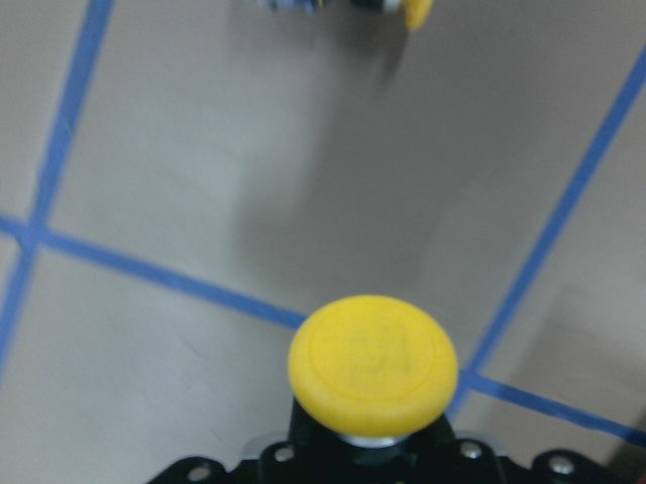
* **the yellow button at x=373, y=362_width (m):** 0.042
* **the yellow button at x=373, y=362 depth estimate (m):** 0.114
